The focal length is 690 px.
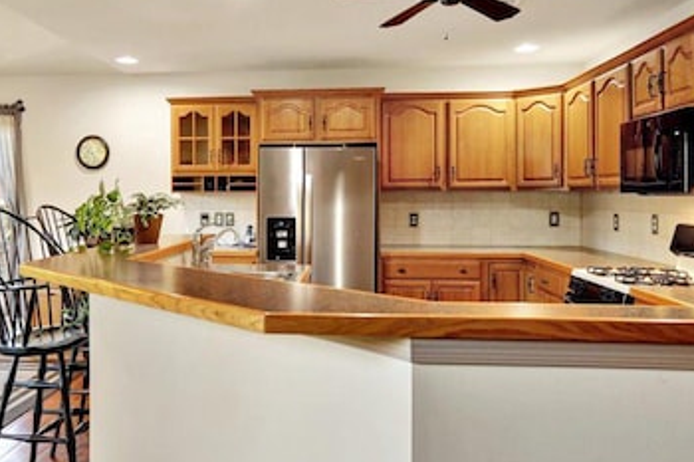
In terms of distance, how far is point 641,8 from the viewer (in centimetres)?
410

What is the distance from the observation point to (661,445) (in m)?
1.53

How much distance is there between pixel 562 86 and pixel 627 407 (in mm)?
4185

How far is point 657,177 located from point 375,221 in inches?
86.5

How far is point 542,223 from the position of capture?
6.05 metres

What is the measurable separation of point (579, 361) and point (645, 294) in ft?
6.64

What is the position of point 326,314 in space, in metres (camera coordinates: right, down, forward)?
(-0.05, 0.17, 1.48)

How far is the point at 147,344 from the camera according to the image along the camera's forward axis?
2.16 metres

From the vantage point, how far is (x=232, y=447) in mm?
1876

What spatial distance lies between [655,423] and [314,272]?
403 cm

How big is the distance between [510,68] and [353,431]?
15.9ft

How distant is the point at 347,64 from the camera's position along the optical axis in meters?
5.64

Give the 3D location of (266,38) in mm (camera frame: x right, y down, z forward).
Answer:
(-552, -1318, 4609)

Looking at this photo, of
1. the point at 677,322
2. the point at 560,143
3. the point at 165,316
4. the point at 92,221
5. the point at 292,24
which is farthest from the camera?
the point at 560,143

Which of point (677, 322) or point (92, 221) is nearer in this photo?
point (677, 322)

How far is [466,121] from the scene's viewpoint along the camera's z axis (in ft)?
18.5

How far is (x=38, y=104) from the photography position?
5934 millimetres

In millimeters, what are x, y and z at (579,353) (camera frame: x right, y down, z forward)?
(473, 249, 1514)

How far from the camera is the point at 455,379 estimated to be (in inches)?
59.6

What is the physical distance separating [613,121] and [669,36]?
0.90 meters

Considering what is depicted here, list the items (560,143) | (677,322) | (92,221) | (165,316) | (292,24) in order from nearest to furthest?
1. (677,322)
2. (165,316)
3. (92,221)
4. (292,24)
5. (560,143)

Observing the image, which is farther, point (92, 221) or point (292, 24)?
point (292, 24)

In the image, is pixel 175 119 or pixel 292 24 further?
pixel 175 119
